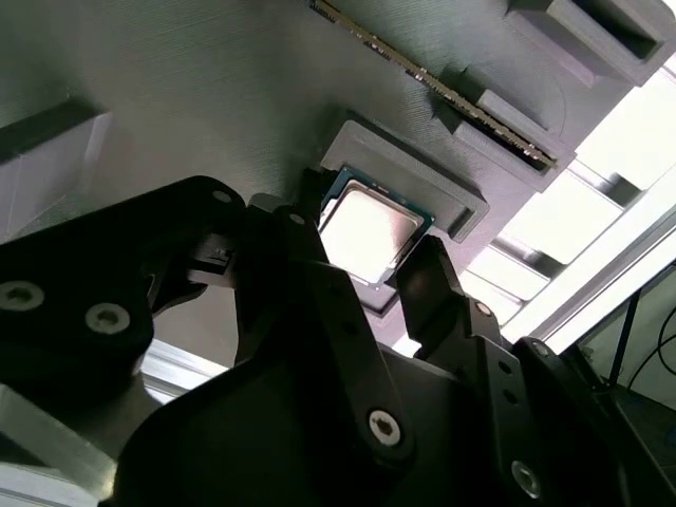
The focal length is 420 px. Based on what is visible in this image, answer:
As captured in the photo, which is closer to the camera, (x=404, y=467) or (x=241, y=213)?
(x=404, y=467)

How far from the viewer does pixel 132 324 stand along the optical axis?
67mm

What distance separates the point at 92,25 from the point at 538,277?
0.188 metres

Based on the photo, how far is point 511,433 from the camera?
0.243 ft

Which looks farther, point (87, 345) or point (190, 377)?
point (190, 377)

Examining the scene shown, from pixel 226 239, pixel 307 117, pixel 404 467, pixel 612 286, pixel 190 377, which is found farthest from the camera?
pixel 190 377

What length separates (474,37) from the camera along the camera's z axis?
125 millimetres

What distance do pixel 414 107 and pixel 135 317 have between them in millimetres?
106

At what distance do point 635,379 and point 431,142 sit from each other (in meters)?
1.471

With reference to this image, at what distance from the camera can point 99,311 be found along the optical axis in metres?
0.066

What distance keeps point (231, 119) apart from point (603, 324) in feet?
4.181

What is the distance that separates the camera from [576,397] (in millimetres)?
97

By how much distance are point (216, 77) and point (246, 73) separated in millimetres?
10

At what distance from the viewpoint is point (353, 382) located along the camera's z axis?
0.225ft

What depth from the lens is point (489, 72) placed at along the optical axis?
130 millimetres

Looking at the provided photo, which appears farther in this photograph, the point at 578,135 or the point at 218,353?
the point at 218,353

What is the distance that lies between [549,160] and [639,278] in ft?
0.329

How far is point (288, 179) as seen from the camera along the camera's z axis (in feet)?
0.492

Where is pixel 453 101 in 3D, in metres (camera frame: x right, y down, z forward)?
(0.033, -0.042, 0.116)

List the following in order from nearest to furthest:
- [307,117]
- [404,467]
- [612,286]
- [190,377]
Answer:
[404,467] < [307,117] < [612,286] < [190,377]

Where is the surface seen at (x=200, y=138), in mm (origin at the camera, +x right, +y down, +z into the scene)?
(-47, -38, 142)

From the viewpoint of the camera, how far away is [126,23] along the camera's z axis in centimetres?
12.4

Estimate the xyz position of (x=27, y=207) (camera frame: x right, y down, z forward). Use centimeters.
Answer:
(-9.0, -1.3, 12.0)
